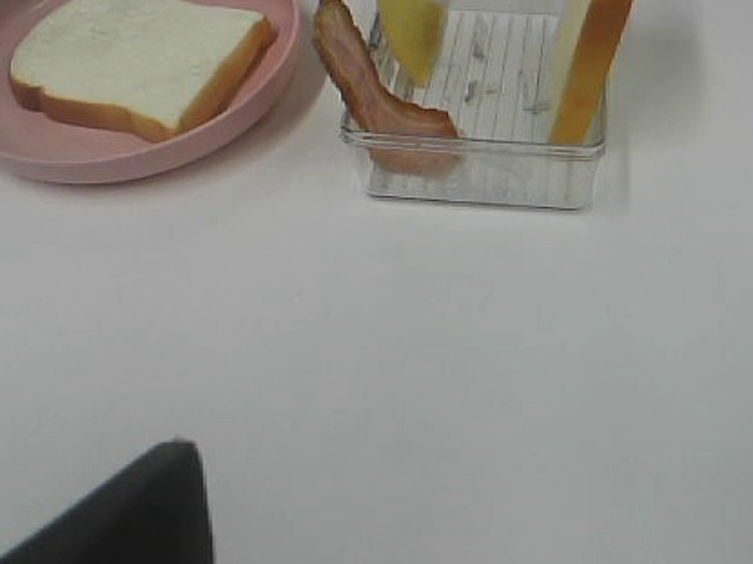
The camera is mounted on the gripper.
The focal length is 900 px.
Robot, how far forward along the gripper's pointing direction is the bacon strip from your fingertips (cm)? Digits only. 35.4
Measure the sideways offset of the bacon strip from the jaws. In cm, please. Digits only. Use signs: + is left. 4.9
